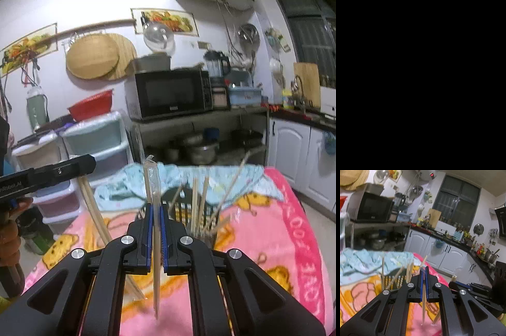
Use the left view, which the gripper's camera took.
What's the distance from my viewpoint to the rack at [199, 220]? Measure in cm.
Answer:
approximately 32.1 cm
Pick the nearer of the point at [261, 69] and the point at [122, 108].
Answer:
the point at [122, 108]
What's the camera's distance to the blanket at [274, 232]? Measure in cm.
Answer:
approximately 33.9 cm
The point at [181, 255] — depth? Measure in cm.
Answer:
approximately 7.3 cm
Let me know the depth of the point at [175, 162]. Measure in cm.
Answer:
approximately 115.6 cm
